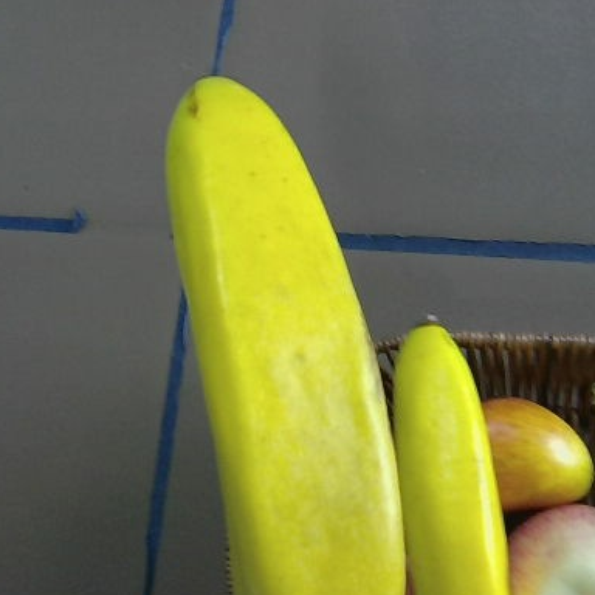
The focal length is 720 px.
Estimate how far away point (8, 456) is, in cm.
48.9
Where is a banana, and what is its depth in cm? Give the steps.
Location: (287, 358)
Opposite edges: (200, 376), (373, 346)
Size in pixels = √((373 − 200)² + (376 − 346)²) = 176 px
True size ≈ 3.5 cm
Distance = focal length × true size ÷ size in pixels = 720 × 3.5 ÷ 176 = 14.3 cm
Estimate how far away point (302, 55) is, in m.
0.47
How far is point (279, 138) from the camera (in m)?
0.16
